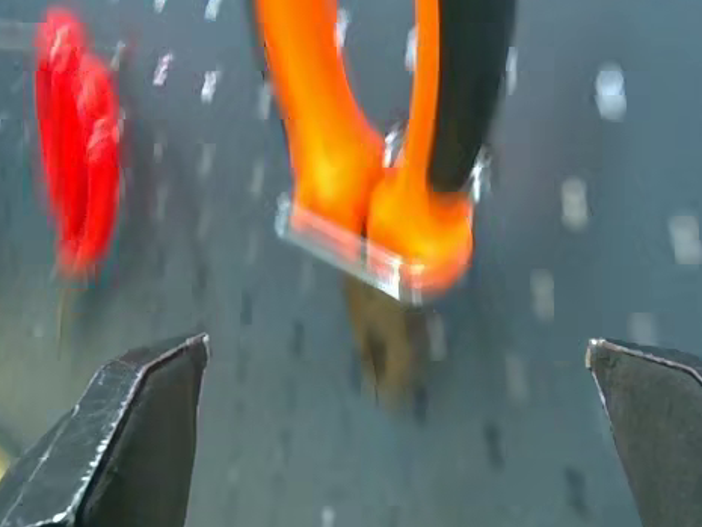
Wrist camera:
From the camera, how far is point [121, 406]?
It's about 70mm away.

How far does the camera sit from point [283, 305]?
I'd say 214mm.

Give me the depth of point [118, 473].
Depth: 64mm.

